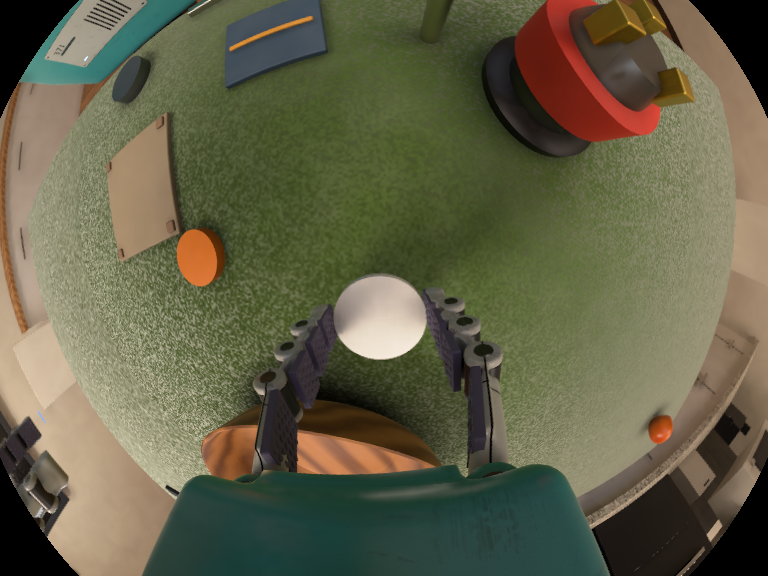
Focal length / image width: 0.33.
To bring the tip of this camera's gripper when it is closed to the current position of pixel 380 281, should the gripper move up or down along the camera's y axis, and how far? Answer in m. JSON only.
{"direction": "up", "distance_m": 0.026}

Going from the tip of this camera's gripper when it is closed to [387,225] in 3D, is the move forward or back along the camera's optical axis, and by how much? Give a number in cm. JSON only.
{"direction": "forward", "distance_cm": 5.2}

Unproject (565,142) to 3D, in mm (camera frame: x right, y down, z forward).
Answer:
(158, -126, 154)

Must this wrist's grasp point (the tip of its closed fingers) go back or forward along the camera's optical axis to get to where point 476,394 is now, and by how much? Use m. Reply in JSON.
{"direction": "back", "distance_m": 0.079}

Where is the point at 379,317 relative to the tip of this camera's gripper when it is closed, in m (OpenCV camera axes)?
(0.000, -0.003, 0.012)

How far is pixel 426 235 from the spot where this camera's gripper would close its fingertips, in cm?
9.3

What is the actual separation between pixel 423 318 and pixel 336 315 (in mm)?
56

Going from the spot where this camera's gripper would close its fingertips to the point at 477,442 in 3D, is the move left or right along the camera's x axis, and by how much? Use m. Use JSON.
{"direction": "right", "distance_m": 0.028}

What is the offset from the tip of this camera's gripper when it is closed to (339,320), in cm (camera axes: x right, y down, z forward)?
(-2.5, -0.1, 1.3)

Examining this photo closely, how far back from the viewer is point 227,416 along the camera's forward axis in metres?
0.28

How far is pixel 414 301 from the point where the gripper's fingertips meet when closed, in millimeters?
27

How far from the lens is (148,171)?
0.549 ft

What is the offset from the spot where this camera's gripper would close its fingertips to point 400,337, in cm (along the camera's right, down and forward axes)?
(1.4, 1.1, 1.7)

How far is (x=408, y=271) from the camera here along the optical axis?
21.2 centimetres

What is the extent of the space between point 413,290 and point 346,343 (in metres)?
0.06

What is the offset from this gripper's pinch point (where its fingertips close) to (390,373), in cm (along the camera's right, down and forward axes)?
(1.0, 6.5, 9.9)

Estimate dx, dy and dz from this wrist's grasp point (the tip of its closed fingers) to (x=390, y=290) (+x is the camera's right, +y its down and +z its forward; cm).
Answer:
(0.7, -2.0, 0.6)

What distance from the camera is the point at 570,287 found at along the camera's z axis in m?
0.22

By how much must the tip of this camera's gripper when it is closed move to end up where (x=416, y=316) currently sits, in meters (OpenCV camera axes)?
(0.024, -0.004, 0.012)

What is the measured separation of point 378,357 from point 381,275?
2.31 inches
